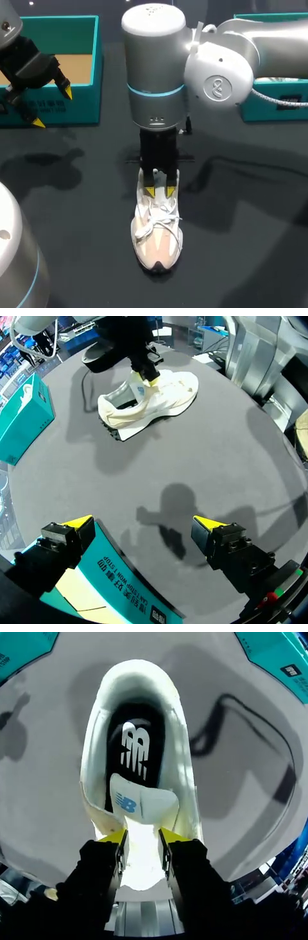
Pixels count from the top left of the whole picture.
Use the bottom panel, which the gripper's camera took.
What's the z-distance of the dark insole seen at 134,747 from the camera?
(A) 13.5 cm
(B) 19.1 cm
(A) 13.5 cm
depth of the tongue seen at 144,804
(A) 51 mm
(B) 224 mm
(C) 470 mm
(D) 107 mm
(D) 107 mm
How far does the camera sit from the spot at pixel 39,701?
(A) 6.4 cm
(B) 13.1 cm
(B) 13.1 cm
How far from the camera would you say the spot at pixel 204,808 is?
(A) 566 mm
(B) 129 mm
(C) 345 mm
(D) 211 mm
(D) 211 mm
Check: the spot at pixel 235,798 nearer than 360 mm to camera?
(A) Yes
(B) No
(A) Yes
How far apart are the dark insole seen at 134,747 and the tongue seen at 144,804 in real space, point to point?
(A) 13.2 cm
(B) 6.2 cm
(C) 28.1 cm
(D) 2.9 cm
(B) 6.2 cm
